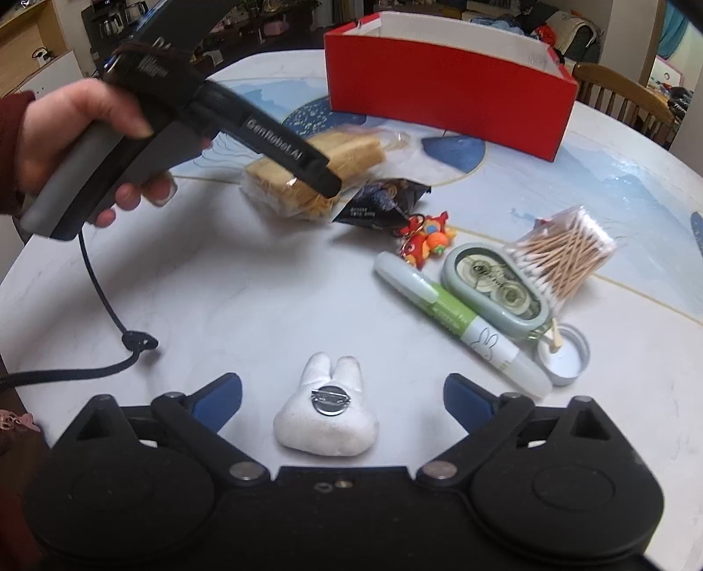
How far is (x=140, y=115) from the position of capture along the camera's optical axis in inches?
4.93

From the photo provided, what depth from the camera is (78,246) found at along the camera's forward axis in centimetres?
26.7

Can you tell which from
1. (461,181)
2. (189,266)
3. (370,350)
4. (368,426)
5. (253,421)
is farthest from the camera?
(461,181)

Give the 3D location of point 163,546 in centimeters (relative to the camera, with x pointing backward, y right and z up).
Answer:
(-3.3, -2.7, -3.7)

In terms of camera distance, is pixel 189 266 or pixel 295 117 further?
pixel 295 117

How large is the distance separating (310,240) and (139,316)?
0.479 feet

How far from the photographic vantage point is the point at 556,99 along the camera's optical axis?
23.0 cm

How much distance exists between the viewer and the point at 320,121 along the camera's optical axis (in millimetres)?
347

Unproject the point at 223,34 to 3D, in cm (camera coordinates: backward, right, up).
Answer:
(-208.0, -108.3, 238.2)

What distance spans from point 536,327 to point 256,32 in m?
3.631

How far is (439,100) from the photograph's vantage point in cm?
29.6

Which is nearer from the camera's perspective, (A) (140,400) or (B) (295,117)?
(A) (140,400)

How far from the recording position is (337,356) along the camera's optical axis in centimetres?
19.4

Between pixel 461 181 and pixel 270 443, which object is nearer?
pixel 270 443

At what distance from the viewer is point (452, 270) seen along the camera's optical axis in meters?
0.204

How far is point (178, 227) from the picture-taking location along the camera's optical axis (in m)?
0.264

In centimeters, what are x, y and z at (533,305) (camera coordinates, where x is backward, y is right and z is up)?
(-18.1, 11.9, -0.4)

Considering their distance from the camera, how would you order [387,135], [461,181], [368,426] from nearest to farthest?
[368,426]
[461,181]
[387,135]

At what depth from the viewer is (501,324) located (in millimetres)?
182

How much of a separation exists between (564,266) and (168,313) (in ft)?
0.930

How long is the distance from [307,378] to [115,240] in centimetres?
24.8

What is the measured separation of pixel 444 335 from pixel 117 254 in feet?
0.947
